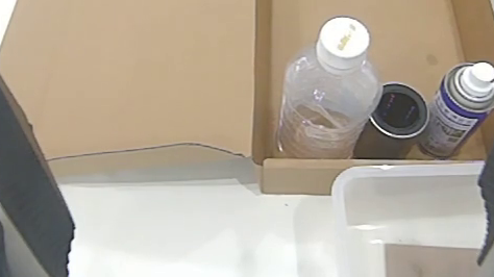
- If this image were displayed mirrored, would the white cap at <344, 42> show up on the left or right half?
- left
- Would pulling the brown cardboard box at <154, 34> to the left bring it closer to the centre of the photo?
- no
